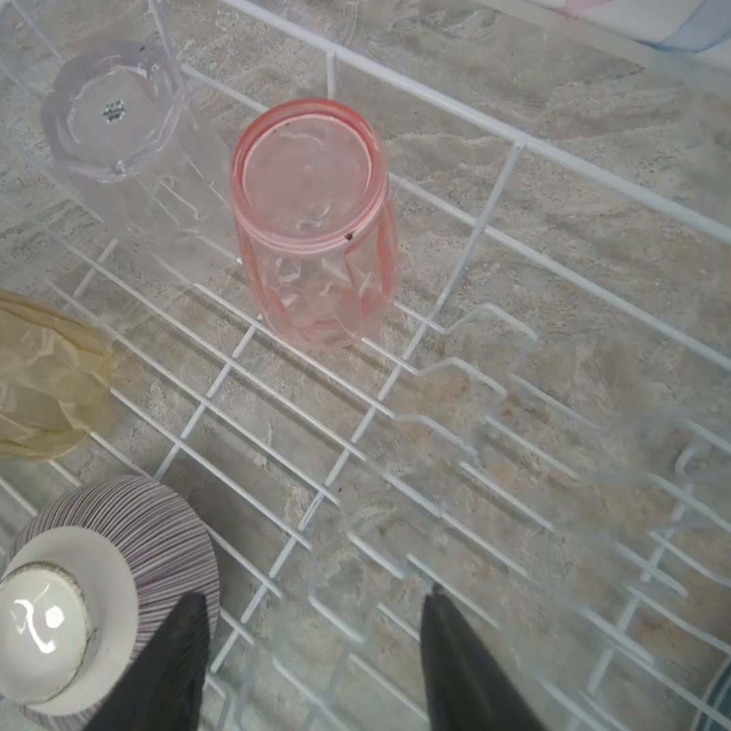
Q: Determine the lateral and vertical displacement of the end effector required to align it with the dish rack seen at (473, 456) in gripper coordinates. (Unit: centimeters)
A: In the end effector's frame, pointing the fingers straight at the dish rack seen at (473, 456) calls for a shift of 9.1 centimeters right and 7.2 centimeters down.
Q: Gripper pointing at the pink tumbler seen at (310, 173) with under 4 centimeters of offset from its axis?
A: No
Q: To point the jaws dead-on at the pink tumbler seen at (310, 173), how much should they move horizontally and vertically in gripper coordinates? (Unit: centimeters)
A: The gripper should go 0.1 centimeters right and 6.8 centimeters up.
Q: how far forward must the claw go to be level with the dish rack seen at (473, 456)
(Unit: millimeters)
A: About 142 millimeters, forward only.
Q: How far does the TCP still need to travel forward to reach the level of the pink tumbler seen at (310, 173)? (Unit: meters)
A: Estimated 0.128 meters.
